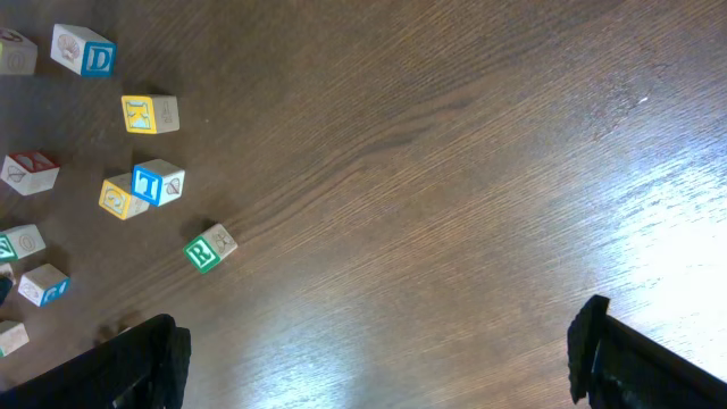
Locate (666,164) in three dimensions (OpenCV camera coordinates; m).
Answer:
(0.218, -0.028, 0.260)

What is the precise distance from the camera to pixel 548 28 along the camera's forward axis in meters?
0.250

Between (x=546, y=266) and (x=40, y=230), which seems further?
(x=40, y=230)

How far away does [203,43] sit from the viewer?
30.8 cm

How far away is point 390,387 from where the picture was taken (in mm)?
378

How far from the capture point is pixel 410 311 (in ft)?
1.130

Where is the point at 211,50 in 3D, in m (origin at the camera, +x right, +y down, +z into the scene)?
(-0.125, -0.129, 0.308)

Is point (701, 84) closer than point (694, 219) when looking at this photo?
Yes

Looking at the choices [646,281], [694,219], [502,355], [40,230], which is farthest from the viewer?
[40,230]

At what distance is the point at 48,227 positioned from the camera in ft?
1.370

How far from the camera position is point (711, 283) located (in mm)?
278

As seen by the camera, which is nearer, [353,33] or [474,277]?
[353,33]

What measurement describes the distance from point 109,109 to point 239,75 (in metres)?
0.144

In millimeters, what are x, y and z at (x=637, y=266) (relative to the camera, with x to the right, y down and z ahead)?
(217, 49, 286)

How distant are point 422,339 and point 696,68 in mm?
293

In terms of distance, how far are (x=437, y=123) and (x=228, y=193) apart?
20.2 centimetres

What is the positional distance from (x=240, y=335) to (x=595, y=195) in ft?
1.203

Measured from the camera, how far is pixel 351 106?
297 mm

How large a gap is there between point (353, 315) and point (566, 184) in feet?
0.721

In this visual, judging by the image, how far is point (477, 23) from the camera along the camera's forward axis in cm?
25.8

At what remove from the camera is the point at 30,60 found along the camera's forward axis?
0.345 m

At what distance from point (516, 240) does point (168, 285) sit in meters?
0.359

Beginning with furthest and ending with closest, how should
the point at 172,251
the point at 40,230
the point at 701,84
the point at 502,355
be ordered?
the point at 40,230 > the point at 172,251 > the point at 502,355 > the point at 701,84
